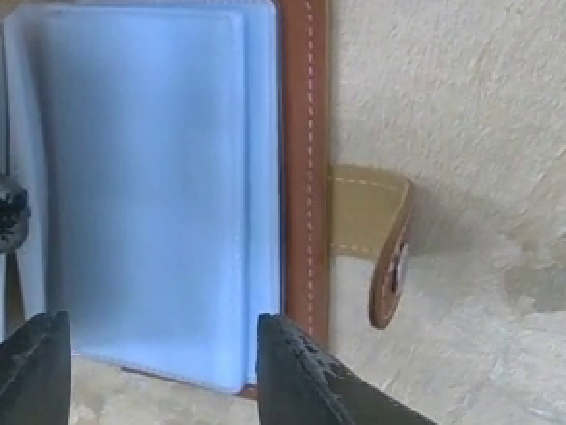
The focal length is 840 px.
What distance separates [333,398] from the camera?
10.1 cm

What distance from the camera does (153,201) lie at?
205mm

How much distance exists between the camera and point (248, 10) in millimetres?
184

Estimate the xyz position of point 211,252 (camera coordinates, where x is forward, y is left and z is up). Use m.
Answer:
(0.203, 0.018, -0.010)

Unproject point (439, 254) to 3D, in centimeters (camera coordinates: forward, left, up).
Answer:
(19.3, -3.4, -0.9)

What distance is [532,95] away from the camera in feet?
0.581

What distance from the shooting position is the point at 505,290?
0.190m

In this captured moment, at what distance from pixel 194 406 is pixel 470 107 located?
109 mm

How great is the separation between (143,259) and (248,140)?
4.4cm

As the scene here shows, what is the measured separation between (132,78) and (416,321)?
8.8 cm

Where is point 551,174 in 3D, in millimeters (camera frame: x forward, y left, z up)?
(180, -54, 8)

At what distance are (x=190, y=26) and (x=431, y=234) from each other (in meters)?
0.072

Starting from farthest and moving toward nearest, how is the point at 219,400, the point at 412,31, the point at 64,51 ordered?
1. the point at 219,400
2. the point at 64,51
3. the point at 412,31

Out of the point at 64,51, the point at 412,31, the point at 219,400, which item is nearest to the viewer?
the point at 412,31

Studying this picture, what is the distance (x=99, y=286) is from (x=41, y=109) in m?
0.049

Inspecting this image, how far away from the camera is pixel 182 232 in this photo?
0.204 metres

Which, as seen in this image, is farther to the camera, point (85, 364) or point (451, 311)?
point (85, 364)

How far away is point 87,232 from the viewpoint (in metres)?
0.214

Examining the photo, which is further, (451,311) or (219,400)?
(219,400)

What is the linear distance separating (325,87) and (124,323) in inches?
3.20

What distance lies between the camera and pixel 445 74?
182 mm

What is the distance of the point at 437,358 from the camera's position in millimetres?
200

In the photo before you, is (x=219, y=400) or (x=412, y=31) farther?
(x=219, y=400)
